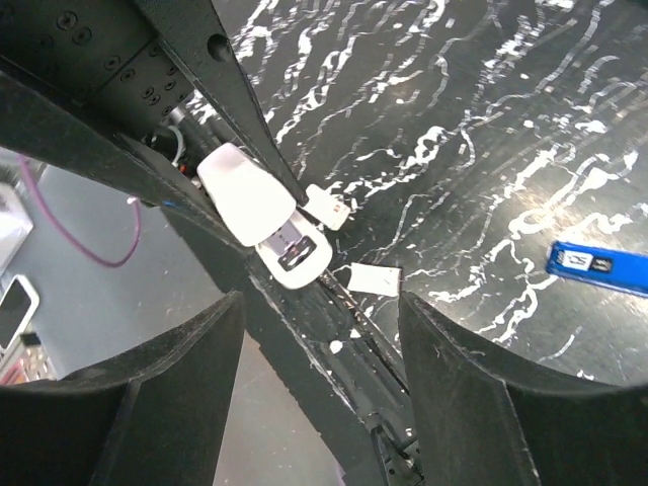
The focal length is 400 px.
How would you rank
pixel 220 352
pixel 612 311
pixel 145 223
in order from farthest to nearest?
1. pixel 145 223
2. pixel 612 311
3. pixel 220 352

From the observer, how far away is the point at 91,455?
0.184 feet

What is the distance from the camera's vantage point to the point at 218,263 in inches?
21.57

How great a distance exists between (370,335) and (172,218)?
1.132 ft

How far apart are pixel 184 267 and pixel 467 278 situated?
1.275 feet

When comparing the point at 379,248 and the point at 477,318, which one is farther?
the point at 379,248

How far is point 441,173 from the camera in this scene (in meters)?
0.42

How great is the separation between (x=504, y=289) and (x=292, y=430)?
0.978 ft

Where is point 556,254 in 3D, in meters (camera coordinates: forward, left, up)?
(0.342, -0.201, -0.007)

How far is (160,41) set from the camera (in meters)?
0.14

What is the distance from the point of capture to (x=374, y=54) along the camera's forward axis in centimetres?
46.4

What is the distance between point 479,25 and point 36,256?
2.709 feet

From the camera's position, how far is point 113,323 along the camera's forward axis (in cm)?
63.9

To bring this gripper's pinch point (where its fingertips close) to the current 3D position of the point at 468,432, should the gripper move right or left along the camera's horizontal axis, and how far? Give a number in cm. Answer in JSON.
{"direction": "right", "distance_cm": 2.9}

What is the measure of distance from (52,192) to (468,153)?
741 mm

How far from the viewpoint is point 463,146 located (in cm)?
41.3

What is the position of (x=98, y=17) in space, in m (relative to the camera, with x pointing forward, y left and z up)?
(0.124, 0.071, 0.072)

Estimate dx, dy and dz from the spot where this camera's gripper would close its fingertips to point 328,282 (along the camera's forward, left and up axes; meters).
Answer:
(0.326, -0.006, -0.023)

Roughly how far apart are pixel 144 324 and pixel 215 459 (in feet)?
1.84

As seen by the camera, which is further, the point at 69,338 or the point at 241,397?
the point at 69,338

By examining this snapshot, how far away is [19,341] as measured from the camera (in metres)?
0.72

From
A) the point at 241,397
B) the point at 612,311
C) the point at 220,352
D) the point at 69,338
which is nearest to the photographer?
the point at 220,352

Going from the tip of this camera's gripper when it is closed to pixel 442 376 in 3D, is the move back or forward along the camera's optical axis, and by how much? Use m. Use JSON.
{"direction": "back", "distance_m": 0.058}

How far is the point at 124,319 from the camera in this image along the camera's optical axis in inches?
24.75

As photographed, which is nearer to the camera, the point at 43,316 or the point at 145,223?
the point at 145,223

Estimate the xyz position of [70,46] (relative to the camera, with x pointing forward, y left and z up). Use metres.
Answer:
(0.124, 0.081, 0.064)

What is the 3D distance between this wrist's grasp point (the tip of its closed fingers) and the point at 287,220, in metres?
0.04
